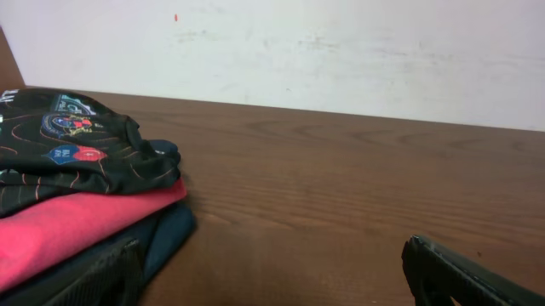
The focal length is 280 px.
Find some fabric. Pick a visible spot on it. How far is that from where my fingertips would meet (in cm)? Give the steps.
Where the fingertips would meet: at (271, 251), depth: about 9.5 cm
Fabric: at (60, 226), depth: about 18.0 cm
Forward = object depth - fingertip depth = 18.0 - 9.5 = 8.5 cm
Right of the fingertips: about -14.0 cm
Down from the fingertips: about 1.4 cm
Straight-line distance = sqrt(forward^2 + right^2 + down^2) = sqrt(8.5^2 + (-14.0)^2 + 1.4^2) = 16.4 cm
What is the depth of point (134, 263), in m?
0.089
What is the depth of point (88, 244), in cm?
19.6
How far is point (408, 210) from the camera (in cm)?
36.5
